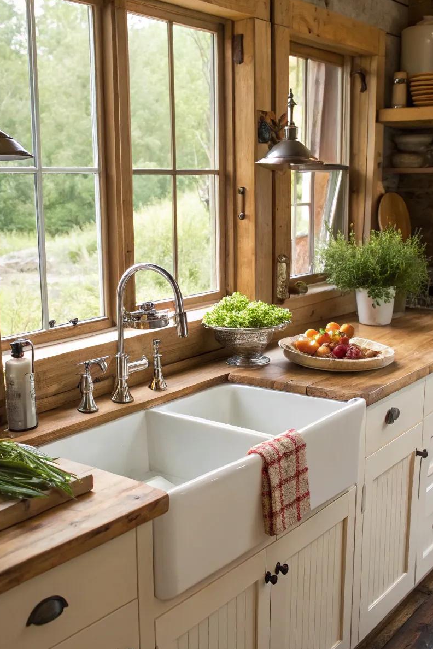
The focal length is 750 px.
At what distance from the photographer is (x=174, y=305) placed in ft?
8.58

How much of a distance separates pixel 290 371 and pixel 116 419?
691 millimetres

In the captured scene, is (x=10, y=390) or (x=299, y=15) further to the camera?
(x=299, y=15)

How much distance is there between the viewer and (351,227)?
143 inches

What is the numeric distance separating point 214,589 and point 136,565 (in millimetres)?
283

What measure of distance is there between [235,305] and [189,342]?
0.20m

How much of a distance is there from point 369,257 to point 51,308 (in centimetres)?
149

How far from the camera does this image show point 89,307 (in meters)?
2.34

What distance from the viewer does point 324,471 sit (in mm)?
2010

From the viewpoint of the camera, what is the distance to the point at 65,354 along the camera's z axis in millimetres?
2118

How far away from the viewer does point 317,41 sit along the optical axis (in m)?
3.11

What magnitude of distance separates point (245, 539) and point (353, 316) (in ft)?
6.32

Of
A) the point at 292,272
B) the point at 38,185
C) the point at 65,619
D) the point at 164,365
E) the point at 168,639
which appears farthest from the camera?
the point at 292,272

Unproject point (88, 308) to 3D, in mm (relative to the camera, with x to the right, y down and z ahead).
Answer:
(-397, -50, 2335)

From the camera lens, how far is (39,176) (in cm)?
211

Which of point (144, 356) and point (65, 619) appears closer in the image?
point (65, 619)

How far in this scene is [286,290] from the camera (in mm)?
2974

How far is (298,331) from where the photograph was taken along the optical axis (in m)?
3.15

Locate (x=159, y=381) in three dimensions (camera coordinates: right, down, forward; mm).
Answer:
(-173, 172, 2298)

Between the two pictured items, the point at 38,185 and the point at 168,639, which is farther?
the point at 38,185

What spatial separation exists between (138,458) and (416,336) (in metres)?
1.39

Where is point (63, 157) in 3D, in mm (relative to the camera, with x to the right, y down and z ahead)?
(-446, -486, 2187)

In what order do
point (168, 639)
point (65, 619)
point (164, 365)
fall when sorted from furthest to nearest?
1. point (164, 365)
2. point (168, 639)
3. point (65, 619)
